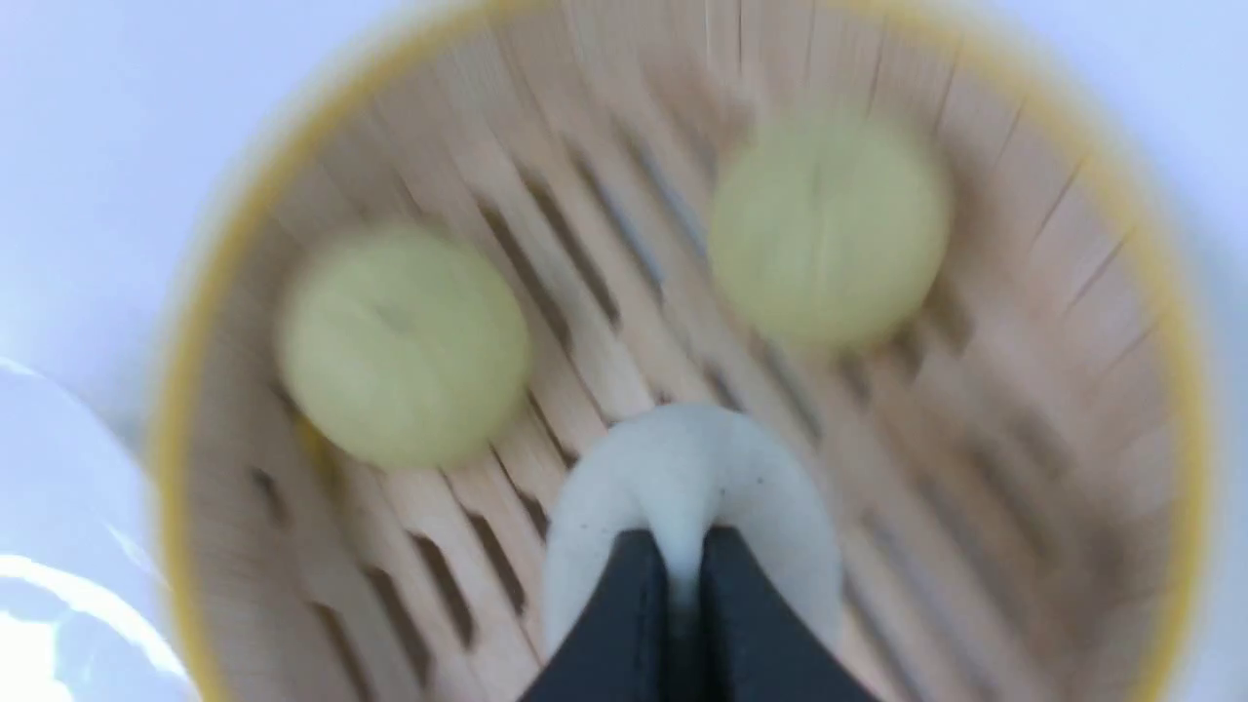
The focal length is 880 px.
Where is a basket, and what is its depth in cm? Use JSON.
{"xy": [534, 128], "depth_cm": 26.3}
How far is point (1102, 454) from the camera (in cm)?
21.4
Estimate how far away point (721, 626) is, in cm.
9.0
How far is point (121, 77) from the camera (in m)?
0.325
